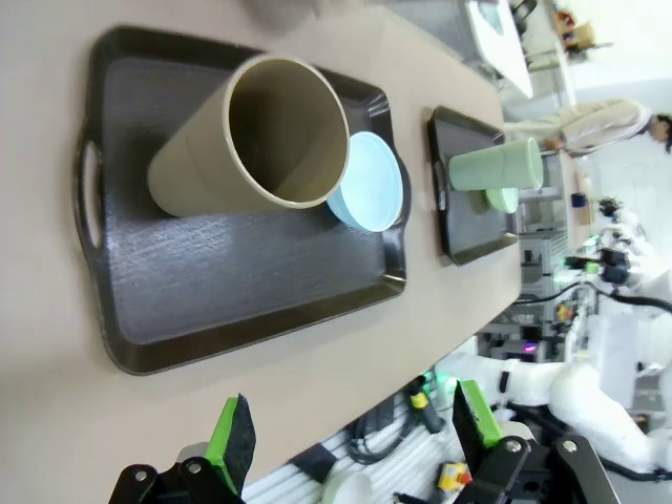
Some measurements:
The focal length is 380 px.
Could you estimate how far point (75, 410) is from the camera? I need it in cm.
about 24.0 cm
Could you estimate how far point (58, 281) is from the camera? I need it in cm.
about 23.8 cm
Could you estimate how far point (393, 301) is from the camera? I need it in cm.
about 54.1 cm
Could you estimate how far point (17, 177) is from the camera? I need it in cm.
about 21.1 cm
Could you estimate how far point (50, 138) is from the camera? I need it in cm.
about 22.9 cm
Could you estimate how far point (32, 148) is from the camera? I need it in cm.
about 21.8 cm
